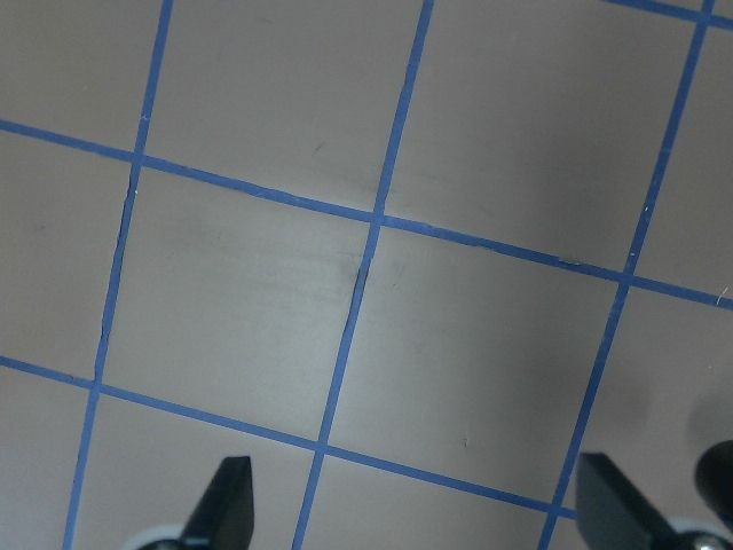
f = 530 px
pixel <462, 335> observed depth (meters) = 0.51
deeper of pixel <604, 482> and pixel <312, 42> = pixel <312, 42>
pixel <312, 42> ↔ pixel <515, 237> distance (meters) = 0.26
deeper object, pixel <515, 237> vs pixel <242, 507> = pixel <515, 237>
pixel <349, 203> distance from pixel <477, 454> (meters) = 0.28
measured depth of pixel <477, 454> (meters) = 0.53
